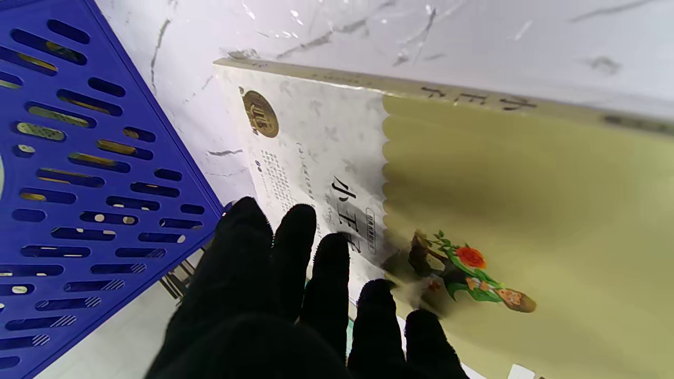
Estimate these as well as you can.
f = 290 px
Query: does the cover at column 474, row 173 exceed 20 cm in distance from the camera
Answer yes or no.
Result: no
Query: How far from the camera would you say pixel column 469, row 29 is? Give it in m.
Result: 0.075 m
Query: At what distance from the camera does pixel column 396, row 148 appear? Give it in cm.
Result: 10.1 cm
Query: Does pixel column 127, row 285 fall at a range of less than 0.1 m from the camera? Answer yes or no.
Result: no
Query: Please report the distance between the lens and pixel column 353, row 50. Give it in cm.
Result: 10.3 cm
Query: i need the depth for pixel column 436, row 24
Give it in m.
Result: 0.080 m
